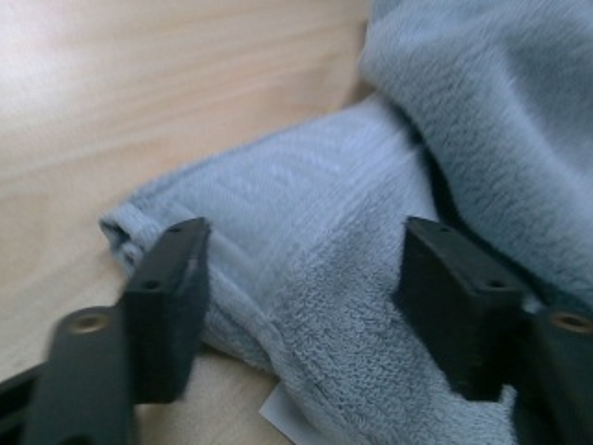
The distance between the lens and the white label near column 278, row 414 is 11.7 centimeters.
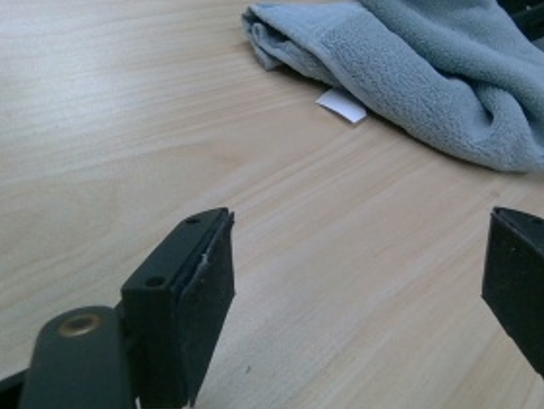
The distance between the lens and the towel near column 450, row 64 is 25.3 centimeters.
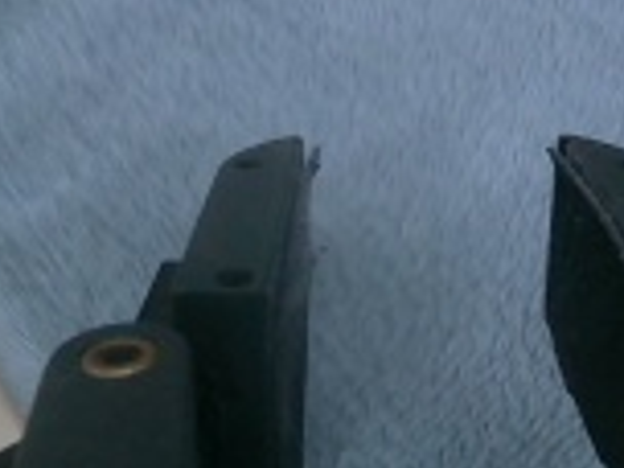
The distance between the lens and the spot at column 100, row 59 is 14.4 centimeters.
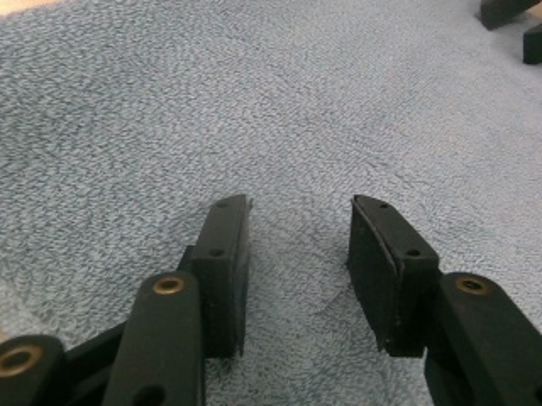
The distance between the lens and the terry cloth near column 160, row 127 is 13.0 centimeters.
